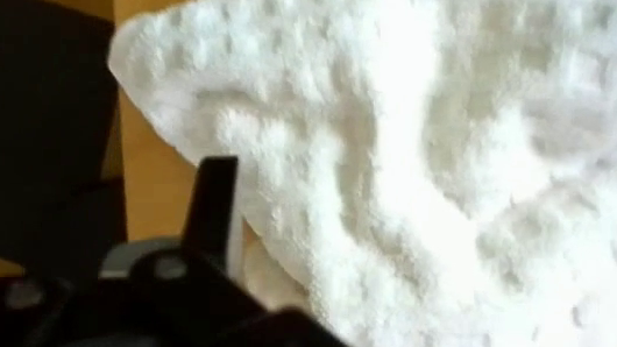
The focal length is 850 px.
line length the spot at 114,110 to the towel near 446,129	961 mm
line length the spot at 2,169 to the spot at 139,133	957 mm
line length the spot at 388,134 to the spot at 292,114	35 mm
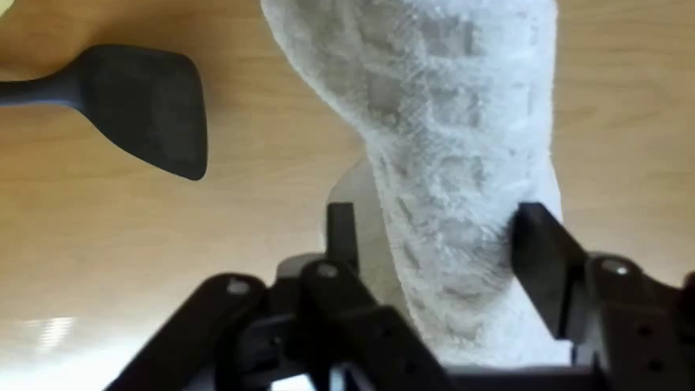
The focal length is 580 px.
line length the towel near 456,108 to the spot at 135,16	317 mm
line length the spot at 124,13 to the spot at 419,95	315 mm
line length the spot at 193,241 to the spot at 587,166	330 mm
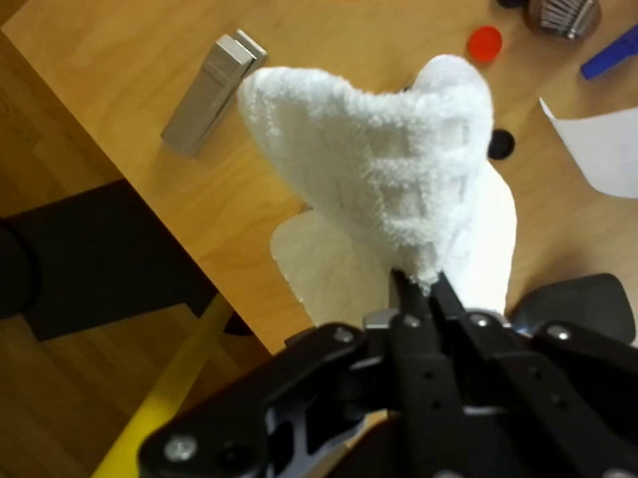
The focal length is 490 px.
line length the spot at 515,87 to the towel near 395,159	416 mm
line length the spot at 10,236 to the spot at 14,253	52 mm
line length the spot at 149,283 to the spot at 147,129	1005 mm
